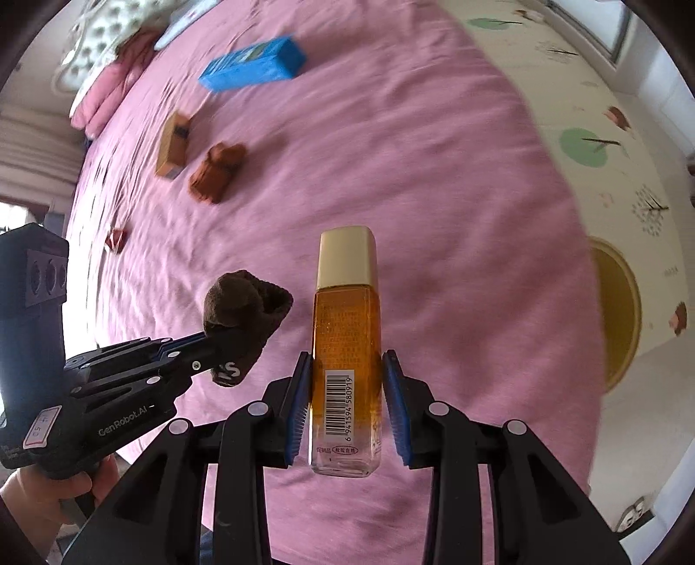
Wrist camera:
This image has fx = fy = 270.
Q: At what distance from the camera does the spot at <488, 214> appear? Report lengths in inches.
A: ~6.7 inches
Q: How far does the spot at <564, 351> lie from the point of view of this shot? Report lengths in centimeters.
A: ~13.9 centimeters
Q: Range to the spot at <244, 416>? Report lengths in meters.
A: ~0.073 meters
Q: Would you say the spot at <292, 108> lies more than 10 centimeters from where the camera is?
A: yes
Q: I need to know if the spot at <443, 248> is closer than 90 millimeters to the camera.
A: no
